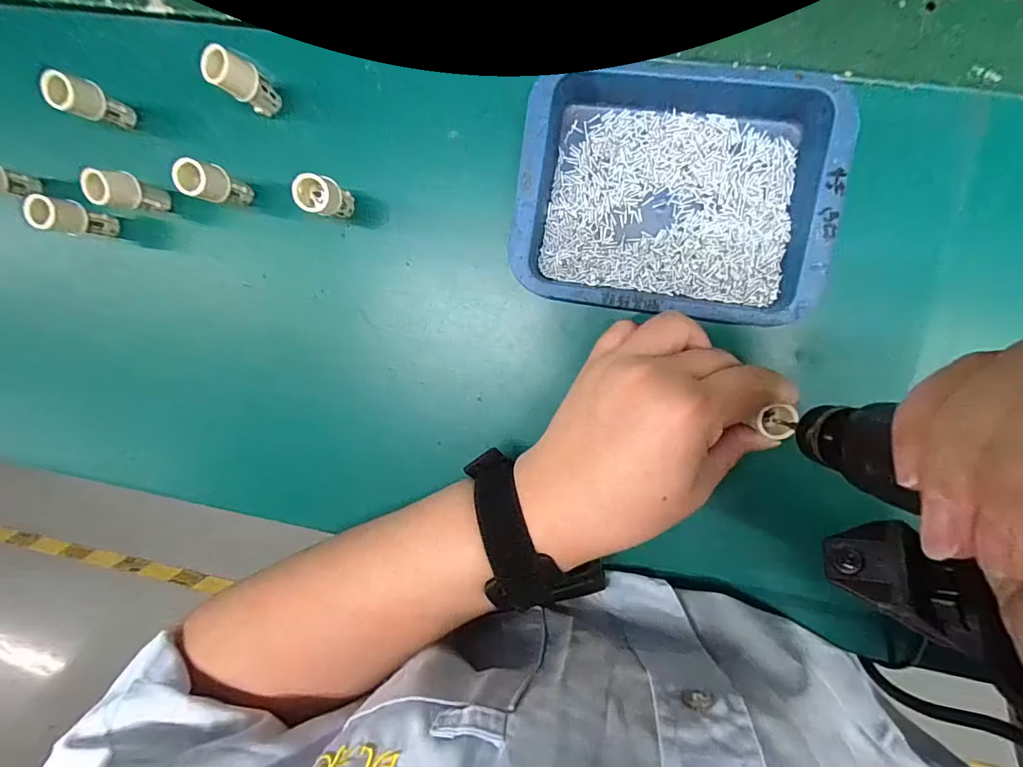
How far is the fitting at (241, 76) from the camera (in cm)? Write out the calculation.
Edge pixels: (201, 54), (283, 106)
Actual size ≈ 5.3 cm
Size in pixels = √((283 - 201)² + (106 - 54)²) = 97 px
Focal length ≈ 450 px
Depth = focal length · actual size / size in pixels = 450 · 5.3 / 97 = 24.6 cm
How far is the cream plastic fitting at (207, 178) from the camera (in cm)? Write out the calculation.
Edge pixels: (170, 171), (254, 195)
Actual size ≈ 5.0 cm
Size in pixels = √((254 - 170)² + (195 - 171)²) = 87 px
Depth = focal length · actual size / size in pixels = 450 · 5.0 / 87 = 25.9 cm
